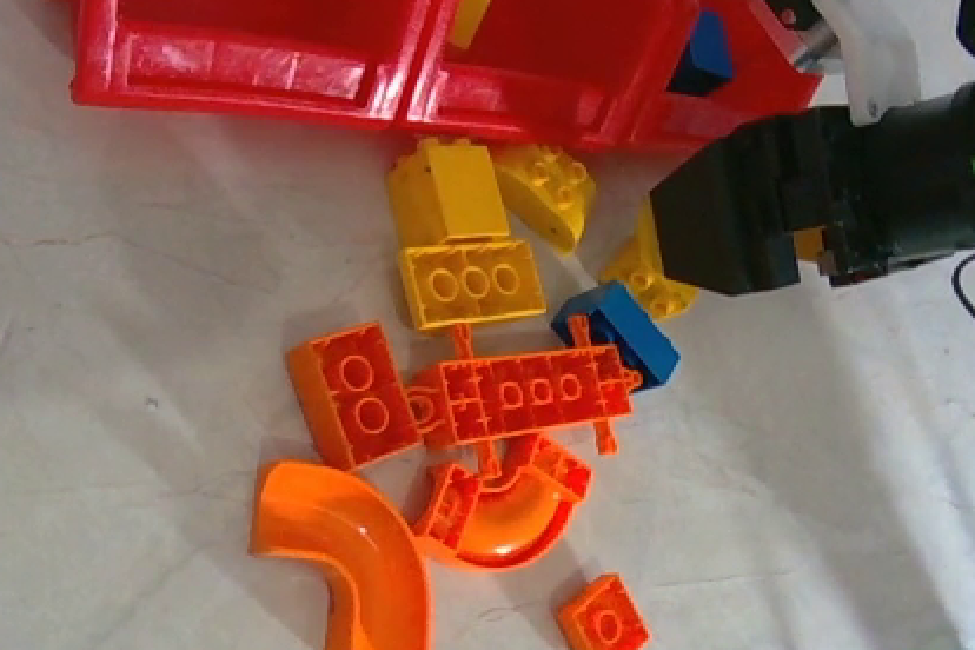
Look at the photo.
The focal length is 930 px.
Input: From the camera's view, does putting your hand on the left side of the curved orange arch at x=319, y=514 and pushing move the curved orange arch toward the blue brick at x=618, y=323?
Output: yes
Input: Trimming the picture strip by strip from its top, does the blue brick at x=618, y=323 survive longer than the curved orange arch?
Output: no
Input: Suppose a calibration error shifted a marker from the curved orange arch to the yellow brick at x=545, y=184. In which direction is the shift, left or right?
Output: right
